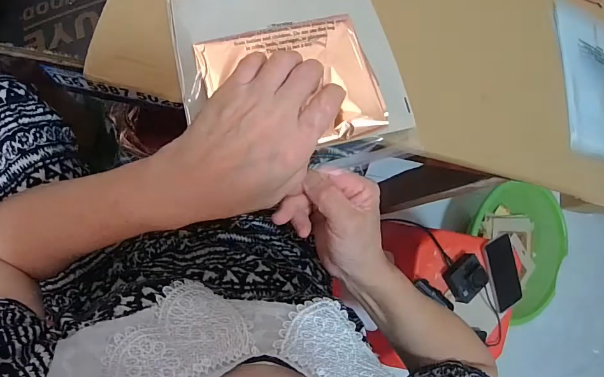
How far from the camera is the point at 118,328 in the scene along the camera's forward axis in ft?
0.763

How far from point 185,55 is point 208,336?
0.738 ft

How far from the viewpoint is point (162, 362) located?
0.220 m

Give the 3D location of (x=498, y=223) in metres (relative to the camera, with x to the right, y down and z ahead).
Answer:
(0.680, 0.142, 1.232)

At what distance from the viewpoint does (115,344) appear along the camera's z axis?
0.221 meters

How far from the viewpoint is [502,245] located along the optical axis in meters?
0.751

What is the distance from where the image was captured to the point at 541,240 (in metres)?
1.338

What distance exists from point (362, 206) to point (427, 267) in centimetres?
46.1

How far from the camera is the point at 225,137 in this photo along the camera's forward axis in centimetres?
25.3

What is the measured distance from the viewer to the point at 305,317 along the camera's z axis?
0.307m

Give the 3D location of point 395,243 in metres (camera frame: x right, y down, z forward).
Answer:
(0.192, 0.118, 0.790)

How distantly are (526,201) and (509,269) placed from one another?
1.049m

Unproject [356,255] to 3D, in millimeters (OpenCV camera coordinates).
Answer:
(47, 58, 335)

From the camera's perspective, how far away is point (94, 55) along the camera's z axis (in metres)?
0.291

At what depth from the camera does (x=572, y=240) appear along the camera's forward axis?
1.280m

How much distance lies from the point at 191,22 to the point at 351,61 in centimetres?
14.8
